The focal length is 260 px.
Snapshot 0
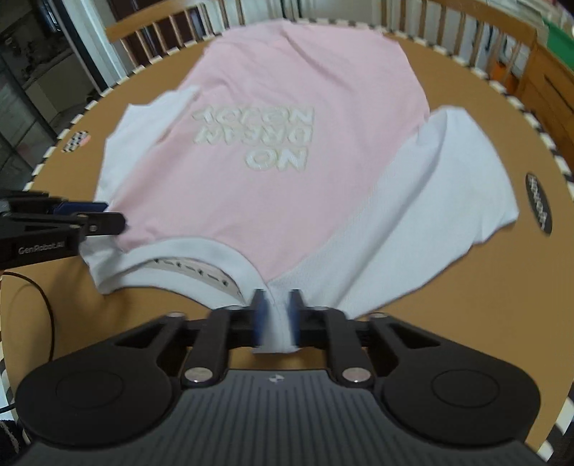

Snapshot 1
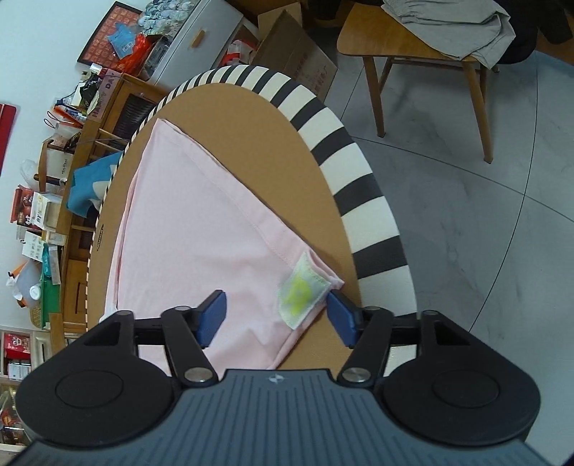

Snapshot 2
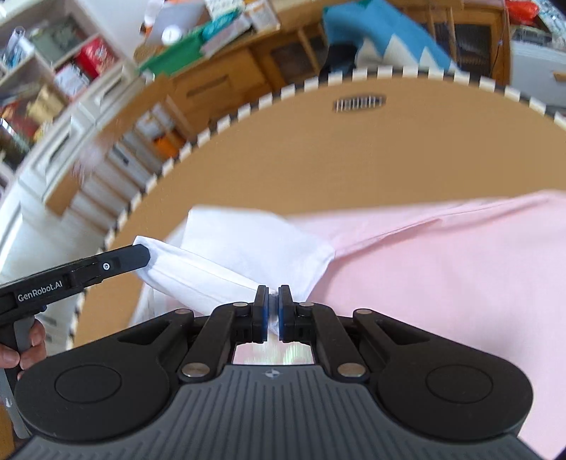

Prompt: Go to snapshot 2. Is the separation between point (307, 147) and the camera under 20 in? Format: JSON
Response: {"value": true}

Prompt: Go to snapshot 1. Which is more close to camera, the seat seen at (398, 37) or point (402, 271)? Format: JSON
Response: {"value": "point (402, 271)"}

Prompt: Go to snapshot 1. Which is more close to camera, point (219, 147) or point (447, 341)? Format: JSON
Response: {"value": "point (447, 341)"}

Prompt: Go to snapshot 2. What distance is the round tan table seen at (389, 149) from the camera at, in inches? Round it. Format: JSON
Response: {"value_in": 10}

